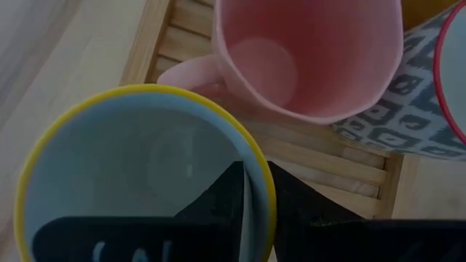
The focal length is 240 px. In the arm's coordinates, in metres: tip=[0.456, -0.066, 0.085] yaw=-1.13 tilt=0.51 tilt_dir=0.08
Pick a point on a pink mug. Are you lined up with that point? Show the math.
Pink mug: at (304, 59)
Where the gripper would land: (226, 170)
Gap right in the picture ≈ 0.054 m
Gap up in the picture ≈ 0.085 m
Picture right, in the arm's axes = (cos(yaw), sin(yaw)) = (cos(-1.13), sin(-1.13)) = (0.427, -0.904)
Picture up, in the arm's axes = (-sin(yaw), cos(yaw)) = (0.904, 0.427)
Move = gap right × picture right + gap up × picture up = 0.054 × (0.427, -0.904) + 0.085 × (0.904, 0.427) = (0.100, -0.013) m
Target = tip + move = (0.456, -0.066) + (0.100, -0.013) = (0.556, -0.079) m
Distance to move = √(0.100² + (-0.013)²) = 0.101 m
Lined up (within 0.02 m)? 0.101 ≥ 0.02, so no
